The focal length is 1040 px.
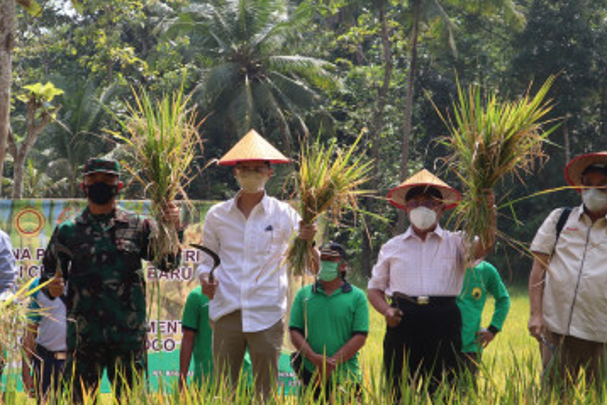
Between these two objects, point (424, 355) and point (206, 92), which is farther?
point (206, 92)

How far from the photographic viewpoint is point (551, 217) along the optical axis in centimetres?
533

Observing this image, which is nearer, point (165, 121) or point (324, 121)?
point (165, 121)

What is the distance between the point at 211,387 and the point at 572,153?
24389 millimetres

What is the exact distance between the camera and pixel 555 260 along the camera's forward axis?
5322 millimetres

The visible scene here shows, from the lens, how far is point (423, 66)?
29.6 meters

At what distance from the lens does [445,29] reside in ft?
85.9

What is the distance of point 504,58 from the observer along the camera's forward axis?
93.5 feet

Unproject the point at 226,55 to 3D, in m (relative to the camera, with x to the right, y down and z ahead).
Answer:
(-1.94, -3.72, 26.00)

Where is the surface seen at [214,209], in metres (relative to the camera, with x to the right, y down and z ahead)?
(-0.46, 0.03, 5.31)

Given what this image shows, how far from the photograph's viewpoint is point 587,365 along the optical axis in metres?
4.89

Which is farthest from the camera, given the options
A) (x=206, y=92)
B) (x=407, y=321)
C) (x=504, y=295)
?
(x=206, y=92)

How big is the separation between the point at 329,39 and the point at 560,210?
25317 millimetres

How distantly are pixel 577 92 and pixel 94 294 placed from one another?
76.3 feet

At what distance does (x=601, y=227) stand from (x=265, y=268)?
5.58 feet

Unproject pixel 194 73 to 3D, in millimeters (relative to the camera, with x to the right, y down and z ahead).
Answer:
(-2863, -3373, 26995)

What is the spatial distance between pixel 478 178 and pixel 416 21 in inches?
856

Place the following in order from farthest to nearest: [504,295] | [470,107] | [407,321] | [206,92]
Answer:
[206,92] → [504,295] → [407,321] → [470,107]

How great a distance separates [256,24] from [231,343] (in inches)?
825

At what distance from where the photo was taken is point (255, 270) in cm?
531

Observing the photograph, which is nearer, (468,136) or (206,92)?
(468,136)

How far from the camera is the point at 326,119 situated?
27730mm

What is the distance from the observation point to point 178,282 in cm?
910
